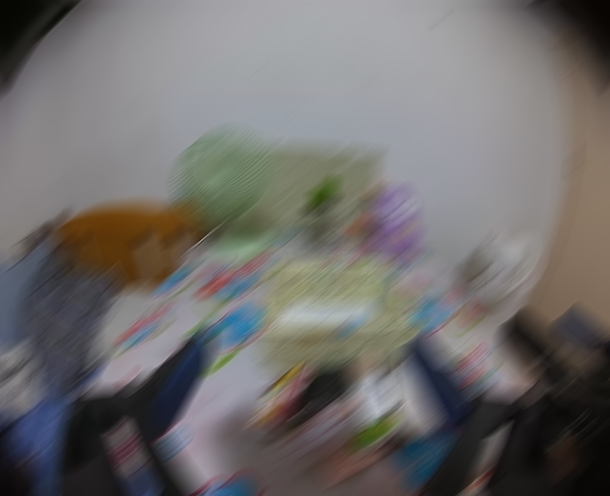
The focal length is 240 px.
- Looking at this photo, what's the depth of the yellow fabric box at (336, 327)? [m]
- Around 0.258 meters.
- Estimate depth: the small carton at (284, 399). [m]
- Looks like 0.220 meters.
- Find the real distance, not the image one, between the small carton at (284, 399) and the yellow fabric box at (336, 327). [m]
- roughly 0.099 meters
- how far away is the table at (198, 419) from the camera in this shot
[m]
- It's roughly 0.223 meters from the lens.
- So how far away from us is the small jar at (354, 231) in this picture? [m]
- Estimated at 0.672 meters.
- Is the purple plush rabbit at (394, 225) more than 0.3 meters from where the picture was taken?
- yes
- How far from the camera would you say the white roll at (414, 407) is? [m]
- 0.209 meters, roughly.
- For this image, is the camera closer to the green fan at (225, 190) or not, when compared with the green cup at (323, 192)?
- yes
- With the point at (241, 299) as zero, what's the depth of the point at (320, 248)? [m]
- My estimate is 0.182 meters.
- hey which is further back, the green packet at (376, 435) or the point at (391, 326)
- The point at (391, 326) is deeper.
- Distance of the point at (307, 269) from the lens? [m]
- Looks like 0.390 meters.
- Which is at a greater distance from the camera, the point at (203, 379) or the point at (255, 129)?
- The point at (255, 129) is further.
